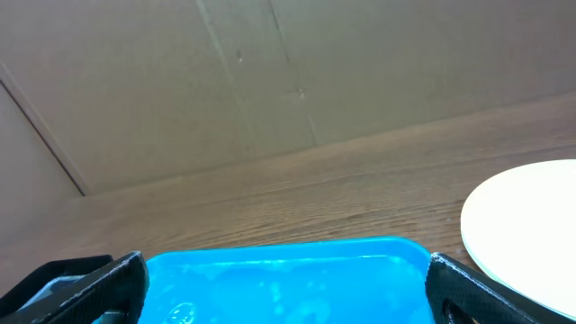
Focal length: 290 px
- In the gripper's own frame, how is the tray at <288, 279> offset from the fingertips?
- The fingertips will meet the tray at <288, 279> after a gripper-frame move of 0.2 cm to the right, 19.1 cm down and 17.6 cm forward.
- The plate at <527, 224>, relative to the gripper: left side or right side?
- It's right for the plate at <527, 224>.
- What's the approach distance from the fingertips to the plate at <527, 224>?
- 16.2 cm ahead.
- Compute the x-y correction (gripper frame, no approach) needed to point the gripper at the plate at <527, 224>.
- The gripper should go 23.7 cm to the right and 10.3 cm down.
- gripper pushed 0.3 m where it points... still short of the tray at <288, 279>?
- No.
